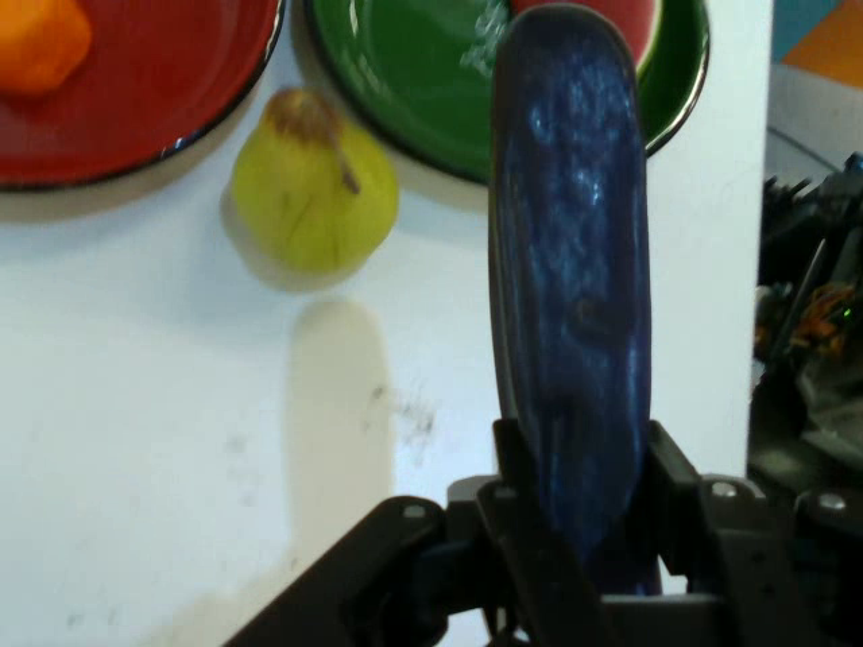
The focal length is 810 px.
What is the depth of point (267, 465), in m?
0.38
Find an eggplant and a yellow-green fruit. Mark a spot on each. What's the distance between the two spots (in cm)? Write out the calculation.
Eggplant: pixel (568, 196), depth ≈ 16.3 cm
Yellow-green fruit: pixel (313, 182), depth ≈ 34.9 cm
Offset across the image ≈ 8.5 cm
Depth offset = 34.9 − 16.3 = 18.6 cm
Distance = √(offset across the image² + depth offset²) = √(8.5² + 18.6²) = 20.5 cm
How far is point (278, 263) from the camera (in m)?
0.41
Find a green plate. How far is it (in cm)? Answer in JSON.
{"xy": [411, 61], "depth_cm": 45.1}
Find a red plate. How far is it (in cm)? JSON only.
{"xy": [169, 66], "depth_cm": 42.5}
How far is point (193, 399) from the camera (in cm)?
38.6
